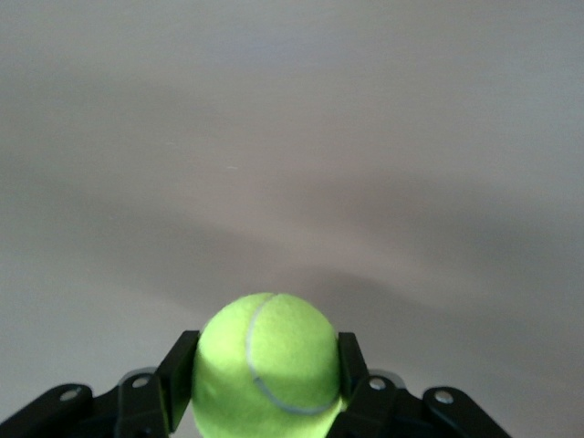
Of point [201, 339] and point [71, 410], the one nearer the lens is point [71, 410].
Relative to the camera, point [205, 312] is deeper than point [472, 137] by 5.6 centimetres.
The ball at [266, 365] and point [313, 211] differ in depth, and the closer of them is the ball at [266, 365].
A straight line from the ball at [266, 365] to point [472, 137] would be 14.9 centimetres long.
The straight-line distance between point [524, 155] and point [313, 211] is 11.4 centimetres.
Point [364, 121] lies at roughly 18.4 centimetres from the camera.
